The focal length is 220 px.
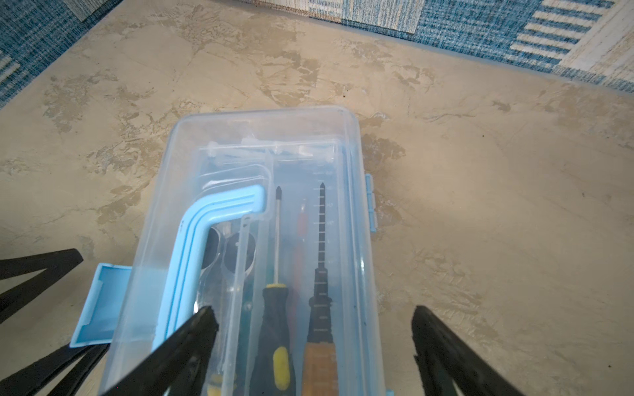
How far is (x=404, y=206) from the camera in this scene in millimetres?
259

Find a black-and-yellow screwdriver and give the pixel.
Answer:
(274, 325)

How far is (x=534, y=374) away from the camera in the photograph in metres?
0.195

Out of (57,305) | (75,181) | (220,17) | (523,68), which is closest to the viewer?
(57,305)

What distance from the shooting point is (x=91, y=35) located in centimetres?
43.5

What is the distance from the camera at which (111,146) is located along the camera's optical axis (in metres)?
0.327

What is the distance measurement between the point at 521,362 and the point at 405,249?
0.128 m

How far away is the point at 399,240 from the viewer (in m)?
0.246

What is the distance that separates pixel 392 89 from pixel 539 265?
0.259 m

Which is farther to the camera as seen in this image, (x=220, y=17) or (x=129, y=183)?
(x=220, y=17)

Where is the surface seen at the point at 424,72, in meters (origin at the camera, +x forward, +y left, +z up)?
(0.333, -0.166, 0.172)

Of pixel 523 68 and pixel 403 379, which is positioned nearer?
pixel 403 379

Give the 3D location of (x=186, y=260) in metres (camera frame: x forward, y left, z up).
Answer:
(0.130, 0.074, -0.036)

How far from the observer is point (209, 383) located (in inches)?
5.41

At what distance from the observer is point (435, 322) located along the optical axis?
82 mm

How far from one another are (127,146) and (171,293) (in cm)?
30.2

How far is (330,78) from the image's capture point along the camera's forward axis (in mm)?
343

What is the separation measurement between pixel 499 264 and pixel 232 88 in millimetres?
408
